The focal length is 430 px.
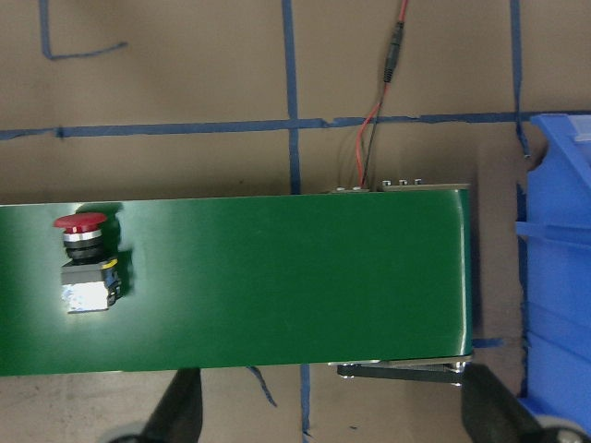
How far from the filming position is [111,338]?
1.232ft

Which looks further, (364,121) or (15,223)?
(364,121)

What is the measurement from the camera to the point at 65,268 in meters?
0.354

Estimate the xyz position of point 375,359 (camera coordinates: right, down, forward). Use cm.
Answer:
(6.9, 12.3, 38.3)

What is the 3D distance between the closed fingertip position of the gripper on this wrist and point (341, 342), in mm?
229

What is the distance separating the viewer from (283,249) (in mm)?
377

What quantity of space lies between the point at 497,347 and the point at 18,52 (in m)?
0.580

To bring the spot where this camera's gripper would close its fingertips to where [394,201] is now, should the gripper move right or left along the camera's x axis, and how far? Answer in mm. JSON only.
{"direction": "right", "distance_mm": 74}

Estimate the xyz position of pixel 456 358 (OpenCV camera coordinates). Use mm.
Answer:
(143, 123, 385)

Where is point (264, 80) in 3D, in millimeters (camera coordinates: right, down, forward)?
(-33, -143, 436)

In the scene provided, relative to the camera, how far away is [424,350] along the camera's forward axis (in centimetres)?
38.5

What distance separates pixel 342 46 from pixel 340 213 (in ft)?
0.596

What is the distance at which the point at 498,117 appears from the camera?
0.447 meters

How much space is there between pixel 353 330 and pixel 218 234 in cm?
14.6

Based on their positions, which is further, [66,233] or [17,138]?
[17,138]

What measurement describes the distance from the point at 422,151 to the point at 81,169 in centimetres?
34.9

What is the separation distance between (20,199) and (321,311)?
12.69 inches

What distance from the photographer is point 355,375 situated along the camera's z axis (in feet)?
1.341

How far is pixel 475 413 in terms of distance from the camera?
0.134m

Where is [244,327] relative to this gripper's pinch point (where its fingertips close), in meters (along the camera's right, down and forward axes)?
(-0.059, 0.036, 0.219)

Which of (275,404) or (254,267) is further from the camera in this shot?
(275,404)

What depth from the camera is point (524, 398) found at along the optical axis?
46.3 centimetres

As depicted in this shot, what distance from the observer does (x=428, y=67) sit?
442 millimetres

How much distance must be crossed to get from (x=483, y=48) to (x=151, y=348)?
0.437 m

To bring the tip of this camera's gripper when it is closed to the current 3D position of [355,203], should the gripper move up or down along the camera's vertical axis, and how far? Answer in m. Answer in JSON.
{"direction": "up", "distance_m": 0.073}
